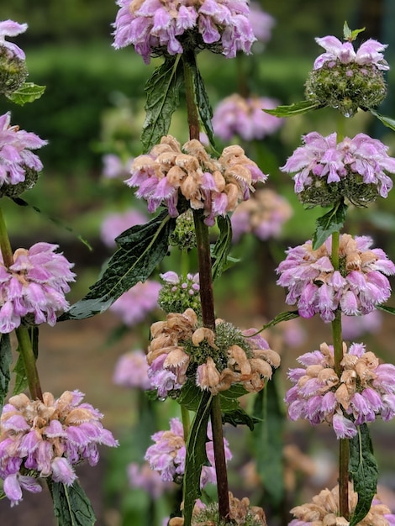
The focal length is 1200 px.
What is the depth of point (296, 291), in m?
0.470
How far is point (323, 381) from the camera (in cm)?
47.3
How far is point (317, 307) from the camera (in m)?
0.463
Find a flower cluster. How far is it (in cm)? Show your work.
Pixel: (193, 177)
Edges: (131, 172), (262, 181)
Apparent size = √((262 − 131)² + (181 − 172)²) = 131 px
Real size ≈ 4.8 cm
Depth = focal length × real size / apparent size = 1200 × 4.8 / 131 = 44.0 cm
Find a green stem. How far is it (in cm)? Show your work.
Pixel: (206, 291)
Edges: (189, 52), (223, 516)
Apparent size = √((223 − 189)² + (516 − 52)²) = 465 px
Real size ≈ 17.9 cm
Depth = focal length × real size / apparent size = 1200 × 17.9 / 465 = 46.2 cm
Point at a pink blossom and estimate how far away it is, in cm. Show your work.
Pixel: (176, 452)
Edges: (148, 448), (229, 460)
Apparent size = √((229 − 148)² + (460 − 448)²) = 82 px
Real size ≈ 3.6 cm
Depth = focal length × real size / apparent size = 1200 × 3.6 / 82 = 52.7 cm
